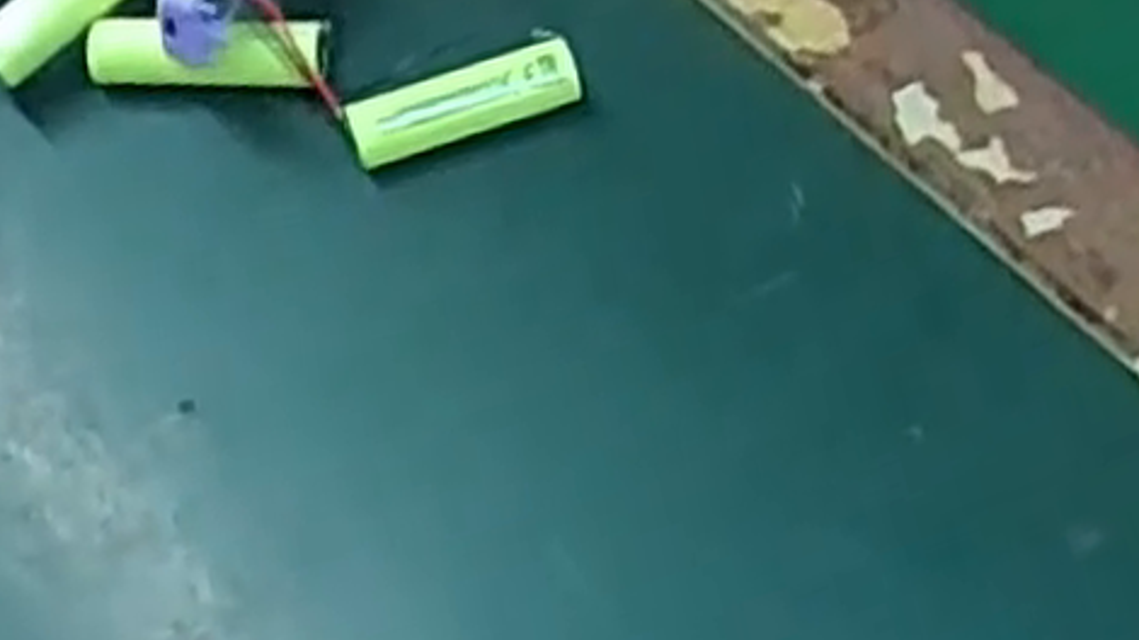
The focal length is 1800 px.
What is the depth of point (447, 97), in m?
0.387
